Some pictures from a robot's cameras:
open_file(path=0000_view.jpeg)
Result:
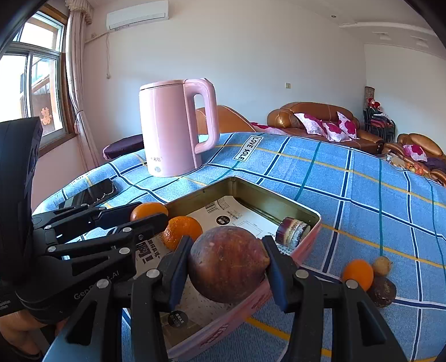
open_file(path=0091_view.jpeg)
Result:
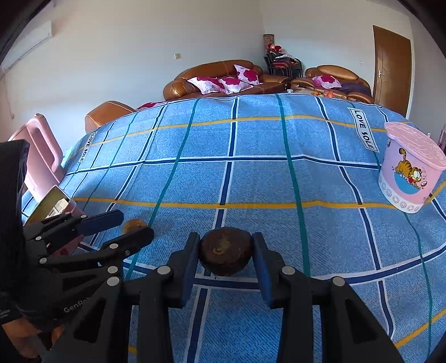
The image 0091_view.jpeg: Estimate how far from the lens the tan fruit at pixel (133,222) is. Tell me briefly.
I'd estimate 151 millimetres.
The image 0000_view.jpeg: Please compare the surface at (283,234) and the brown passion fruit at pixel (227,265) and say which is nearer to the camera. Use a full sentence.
The nearer one is the brown passion fruit at pixel (227,265).
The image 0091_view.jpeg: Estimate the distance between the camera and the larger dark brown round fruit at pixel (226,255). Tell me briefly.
About 98 millimetres.
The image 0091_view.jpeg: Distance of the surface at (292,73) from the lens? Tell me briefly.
The camera is 2869 millimetres from the surface at (292,73).
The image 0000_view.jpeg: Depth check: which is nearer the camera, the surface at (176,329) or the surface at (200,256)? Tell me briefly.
The surface at (200,256), I think.
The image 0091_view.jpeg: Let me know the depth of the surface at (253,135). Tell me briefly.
Depth: 249 millimetres.
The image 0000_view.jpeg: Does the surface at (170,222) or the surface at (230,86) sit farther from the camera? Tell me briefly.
I'd go with the surface at (230,86).
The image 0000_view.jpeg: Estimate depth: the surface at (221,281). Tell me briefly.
Close to 78 millimetres.
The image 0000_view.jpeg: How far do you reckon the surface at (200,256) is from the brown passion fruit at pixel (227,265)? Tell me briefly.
Straight line: 15 millimetres.
